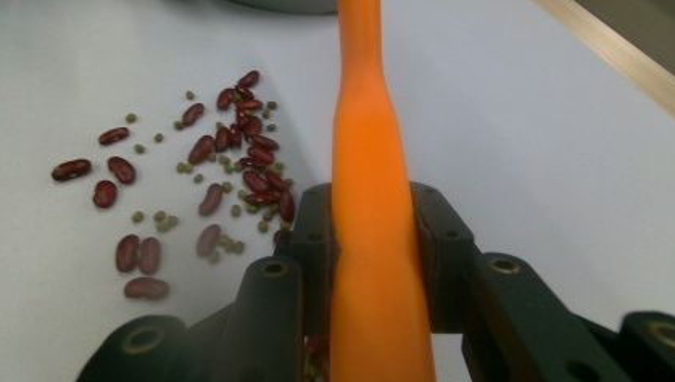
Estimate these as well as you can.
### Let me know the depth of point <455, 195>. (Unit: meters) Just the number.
0.186

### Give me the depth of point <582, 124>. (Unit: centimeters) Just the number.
23.3

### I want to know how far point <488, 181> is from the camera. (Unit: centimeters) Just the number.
19.4

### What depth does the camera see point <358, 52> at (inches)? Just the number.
3.6

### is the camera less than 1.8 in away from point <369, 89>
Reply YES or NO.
NO

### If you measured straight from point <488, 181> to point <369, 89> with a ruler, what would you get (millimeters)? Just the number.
128

